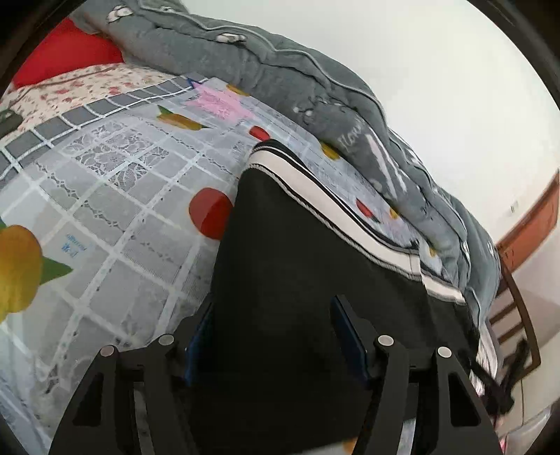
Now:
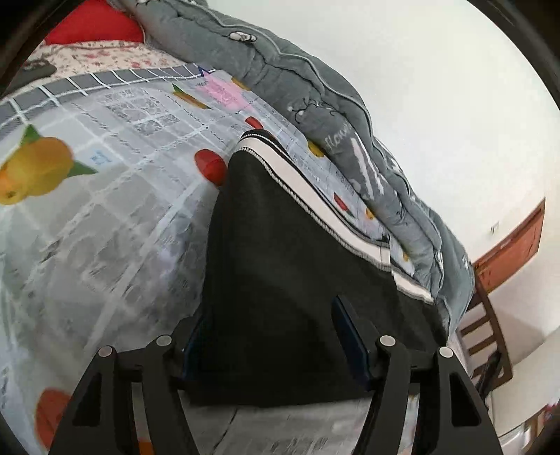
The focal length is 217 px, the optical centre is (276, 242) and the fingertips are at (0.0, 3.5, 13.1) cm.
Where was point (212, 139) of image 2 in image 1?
[211, 169]
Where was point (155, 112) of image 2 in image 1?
[137, 149]
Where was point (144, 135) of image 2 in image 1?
[123, 189]
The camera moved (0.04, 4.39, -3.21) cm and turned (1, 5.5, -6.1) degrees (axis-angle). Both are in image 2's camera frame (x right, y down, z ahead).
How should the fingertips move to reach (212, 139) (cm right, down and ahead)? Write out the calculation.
Match in image 1: (211, 169)
Lens distortion: too large to triangulate
Depth by eye ≈ 21.2 cm
Right of the camera ≈ -7.1 cm
Down from the camera ≈ -11.4 cm
Offset = (right, down, depth) − fingertips = (-7.1, -11.4, 21.2) − (0.0, 3.5, 13.1) = (-7.1, -14.9, 8.1) cm
Between the fingers? no
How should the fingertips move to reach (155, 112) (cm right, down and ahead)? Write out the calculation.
Match in image 1: (137, 149)
Lens distortion: too large to triangulate
Depth by eye ≈ 16.5 cm
Right of the camera ≈ -12.4 cm
Down from the camera ≈ -13.3 cm
Offset = (right, down, depth) − fingertips = (-12.4, -13.3, 16.5) − (0.0, 3.5, 13.1) = (-12.4, -16.8, 3.4) cm
Between the fingers? no
